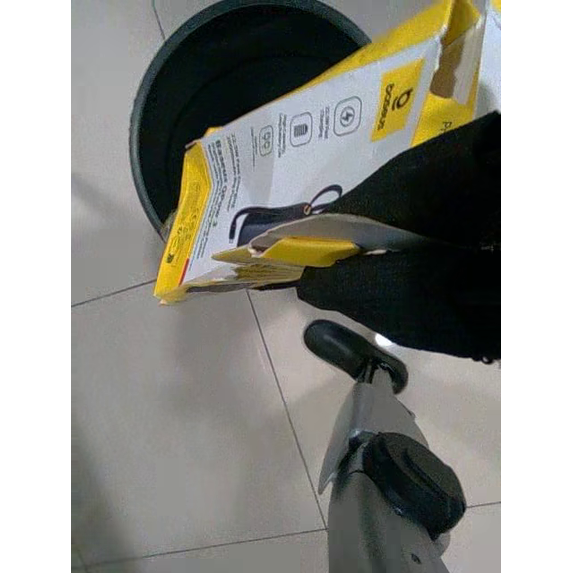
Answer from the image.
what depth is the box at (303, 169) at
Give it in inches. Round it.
5 in
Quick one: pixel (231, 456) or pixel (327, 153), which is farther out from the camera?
pixel (231, 456)
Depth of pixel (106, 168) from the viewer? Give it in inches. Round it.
23 in
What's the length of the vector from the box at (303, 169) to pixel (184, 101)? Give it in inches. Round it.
11 in
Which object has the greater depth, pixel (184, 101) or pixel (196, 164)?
pixel (184, 101)
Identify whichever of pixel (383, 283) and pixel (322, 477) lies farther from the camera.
pixel (322, 477)
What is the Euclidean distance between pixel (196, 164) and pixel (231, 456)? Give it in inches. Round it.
24 in
